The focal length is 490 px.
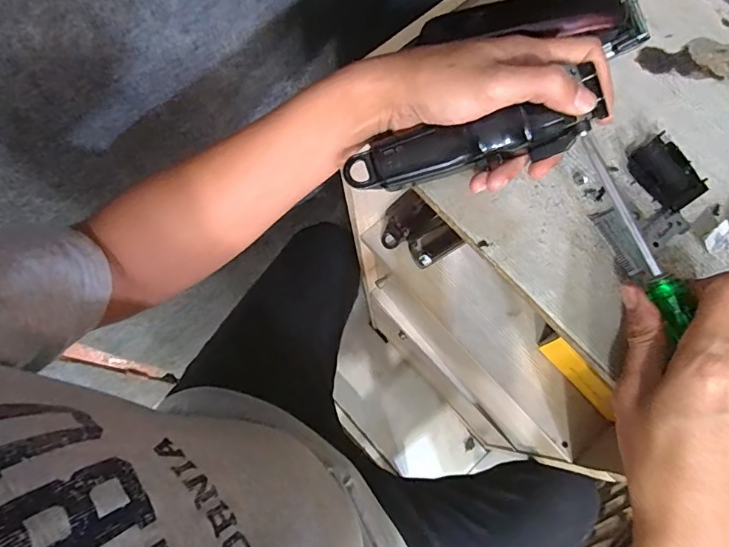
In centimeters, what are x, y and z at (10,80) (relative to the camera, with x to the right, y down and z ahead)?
(-28.6, -15.7, 41.5)

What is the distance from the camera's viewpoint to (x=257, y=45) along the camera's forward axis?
1.843ft

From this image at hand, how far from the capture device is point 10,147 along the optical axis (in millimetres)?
459

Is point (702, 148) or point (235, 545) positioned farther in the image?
point (702, 148)

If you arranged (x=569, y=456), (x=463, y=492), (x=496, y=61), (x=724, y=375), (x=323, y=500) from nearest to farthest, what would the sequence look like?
(x=724, y=375) < (x=496, y=61) < (x=323, y=500) < (x=569, y=456) < (x=463, y=492)

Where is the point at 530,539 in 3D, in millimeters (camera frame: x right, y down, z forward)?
(204, 325, 590)

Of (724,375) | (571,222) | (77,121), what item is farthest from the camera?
(77,121)

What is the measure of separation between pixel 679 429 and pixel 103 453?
11.72 inches

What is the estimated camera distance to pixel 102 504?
0.239 metres

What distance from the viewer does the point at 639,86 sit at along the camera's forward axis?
37.1cm

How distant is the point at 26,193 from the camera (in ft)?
1.638

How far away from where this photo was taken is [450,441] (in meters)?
1.131

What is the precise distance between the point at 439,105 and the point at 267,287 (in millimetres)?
489

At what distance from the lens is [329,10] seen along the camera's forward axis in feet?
1.956

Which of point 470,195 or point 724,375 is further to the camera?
point 470,195

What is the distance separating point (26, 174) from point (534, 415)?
58.7 centimetres

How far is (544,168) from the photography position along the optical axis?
321 millimetres

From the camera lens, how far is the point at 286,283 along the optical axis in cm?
72.9

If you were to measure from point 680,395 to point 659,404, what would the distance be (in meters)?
0.013

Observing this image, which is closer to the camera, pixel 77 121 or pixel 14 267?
pixel 14 267

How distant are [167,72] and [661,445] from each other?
1.747 feet

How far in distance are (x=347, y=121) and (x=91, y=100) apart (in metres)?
0.293

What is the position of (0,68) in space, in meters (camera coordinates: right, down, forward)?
(-0.286, -0.162, 0.403)
